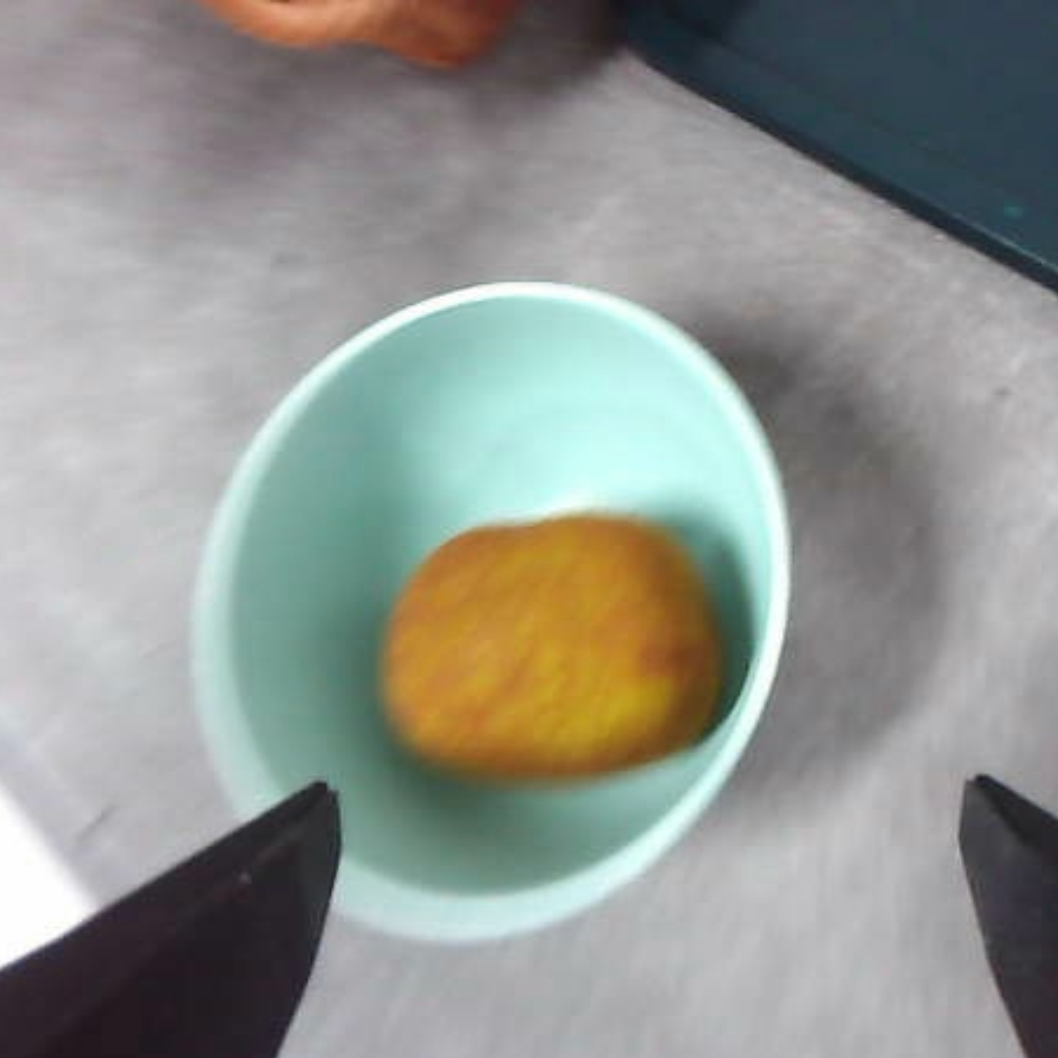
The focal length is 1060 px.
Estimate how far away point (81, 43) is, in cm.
34.5
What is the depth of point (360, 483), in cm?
24.1
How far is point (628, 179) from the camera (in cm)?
27.3
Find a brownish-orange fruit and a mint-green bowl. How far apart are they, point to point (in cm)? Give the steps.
Brownish-orange fruit: pixel (551, 647), depth ≈ 20.5 cm
Mint-green bowl: pixel (511, 400), depth ≈ 23.9 cm
Offset in the image plane ≈ 5.4 cm
Depth offset = 23.9 − 20.5 = 3.4 cm
Distance = √(offset in the image plane² + depth offset²) = √(5.4² + 3.4²) = 6.4 cm
